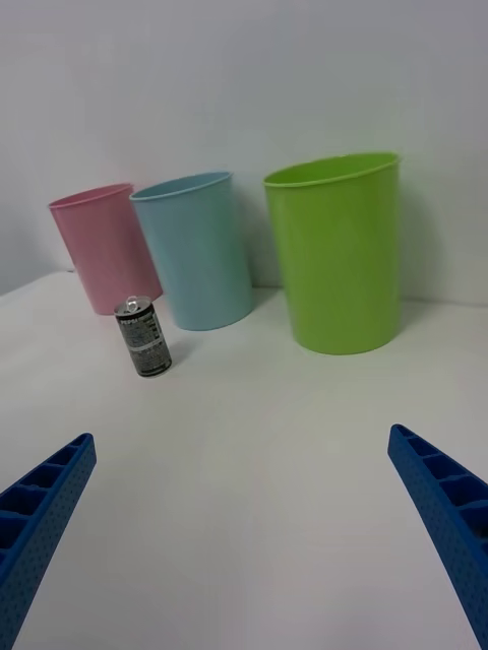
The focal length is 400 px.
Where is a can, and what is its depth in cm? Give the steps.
Location: (141, 337)
Opposite edges: (129, 297), (156, 375)
Size in pixels = √((156 − 129)² + (375 − 297)²) = 83 px
True size ≈ 11.5 cm
Distance = focal length × true size / size in pixels = 400 × 11.5 / 83 = 55.4 cm
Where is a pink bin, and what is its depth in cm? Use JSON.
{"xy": [101, 247], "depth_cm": 72.7}
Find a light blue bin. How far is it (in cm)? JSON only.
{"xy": [198, 250], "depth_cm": 59.3}
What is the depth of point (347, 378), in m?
0.476
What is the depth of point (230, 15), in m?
0.547
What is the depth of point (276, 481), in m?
0.367
